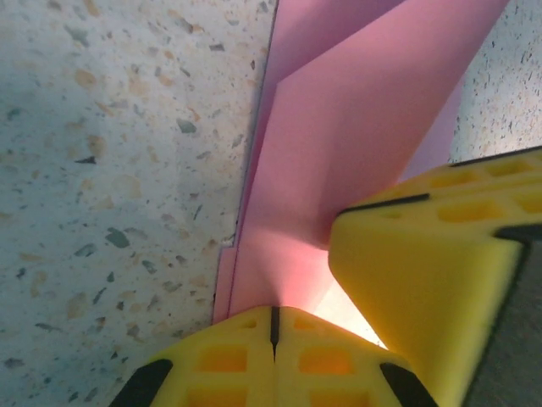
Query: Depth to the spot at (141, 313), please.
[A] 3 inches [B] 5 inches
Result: A
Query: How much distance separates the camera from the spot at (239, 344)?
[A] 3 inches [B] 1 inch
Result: A
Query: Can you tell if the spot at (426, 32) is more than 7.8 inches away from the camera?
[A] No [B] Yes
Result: A
